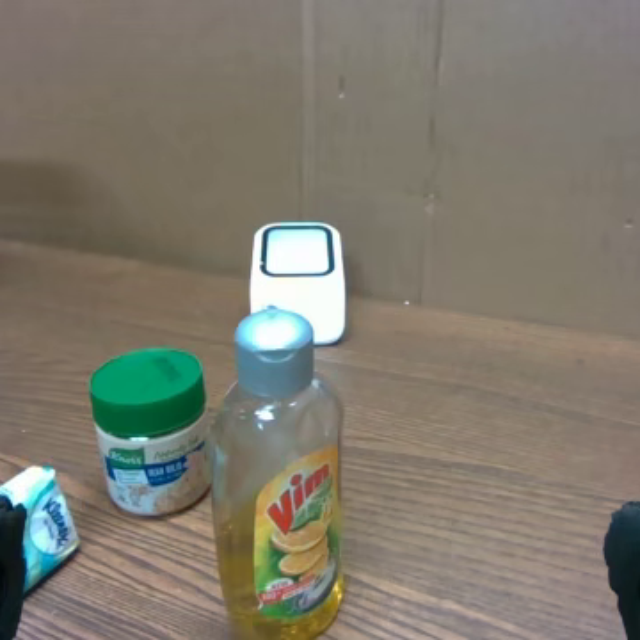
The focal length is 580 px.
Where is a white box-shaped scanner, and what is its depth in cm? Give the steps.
Pixel: (299, 281)
Edges: (249, 283), (345, 283)
Size in the image = 345 - 249 = 96 px
Actual size ≈ 9.1 cm
Distance = focal length · actual size / size in the image = 580 · 9.1 / 96 = 55.0 cm
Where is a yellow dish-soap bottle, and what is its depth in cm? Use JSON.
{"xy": [280, 480], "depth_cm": 23.1}
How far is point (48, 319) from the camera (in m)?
0.617
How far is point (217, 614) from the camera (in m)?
0.293
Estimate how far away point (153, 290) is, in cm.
68.9
